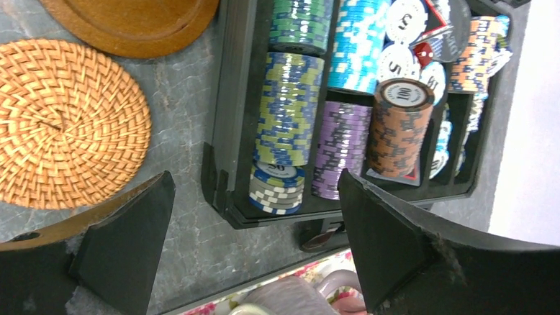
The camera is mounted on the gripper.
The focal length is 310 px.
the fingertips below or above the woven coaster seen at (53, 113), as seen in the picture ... below
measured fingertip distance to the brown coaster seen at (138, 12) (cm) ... 12.2
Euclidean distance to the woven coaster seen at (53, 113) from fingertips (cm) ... 12.0
